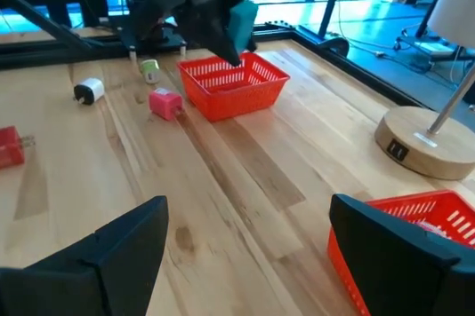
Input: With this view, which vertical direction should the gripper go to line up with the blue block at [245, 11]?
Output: up
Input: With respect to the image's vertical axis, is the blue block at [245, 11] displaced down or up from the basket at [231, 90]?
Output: up
